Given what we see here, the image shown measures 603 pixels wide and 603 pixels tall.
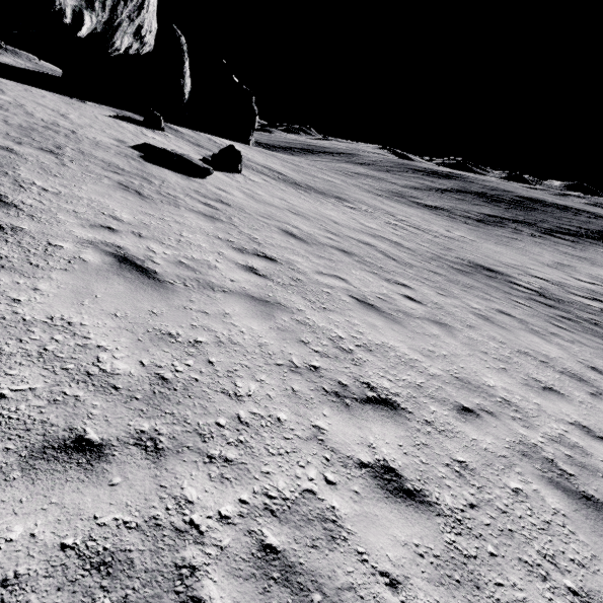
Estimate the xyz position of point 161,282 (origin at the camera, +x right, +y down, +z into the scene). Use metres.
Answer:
(-1.82, -0.25, 4.26)

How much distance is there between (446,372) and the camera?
4965mm

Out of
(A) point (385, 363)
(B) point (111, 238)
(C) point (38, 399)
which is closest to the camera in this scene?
(C) point (38, 399)

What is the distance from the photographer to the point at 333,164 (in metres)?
58.3

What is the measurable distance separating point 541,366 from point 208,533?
7.44 m

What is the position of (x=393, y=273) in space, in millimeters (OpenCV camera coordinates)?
(2798, -852, 9807)

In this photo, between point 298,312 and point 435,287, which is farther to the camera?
point 435,287

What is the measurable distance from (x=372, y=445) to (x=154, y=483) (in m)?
1.86

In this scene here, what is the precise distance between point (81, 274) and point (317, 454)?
3.30 m

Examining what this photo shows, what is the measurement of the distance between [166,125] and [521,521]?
29.7 meters

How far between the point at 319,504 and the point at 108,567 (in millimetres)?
1282

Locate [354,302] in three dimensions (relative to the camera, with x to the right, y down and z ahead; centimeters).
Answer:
(104, 2, 633)

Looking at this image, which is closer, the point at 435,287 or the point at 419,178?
the point at 435,287

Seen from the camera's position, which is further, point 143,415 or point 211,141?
point 211,141

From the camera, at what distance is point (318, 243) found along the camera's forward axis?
9866mm

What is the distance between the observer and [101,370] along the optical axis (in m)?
2.64

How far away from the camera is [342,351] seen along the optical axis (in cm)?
437

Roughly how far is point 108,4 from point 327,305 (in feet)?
15.7

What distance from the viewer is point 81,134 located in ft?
36.3

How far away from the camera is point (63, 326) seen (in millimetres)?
2924

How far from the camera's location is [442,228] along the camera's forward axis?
26.1 meters

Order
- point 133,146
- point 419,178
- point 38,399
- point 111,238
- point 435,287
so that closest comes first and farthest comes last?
point 38,399, point 111,238, point 435,287, point 133,146, point 419,178

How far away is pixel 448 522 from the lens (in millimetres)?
2497
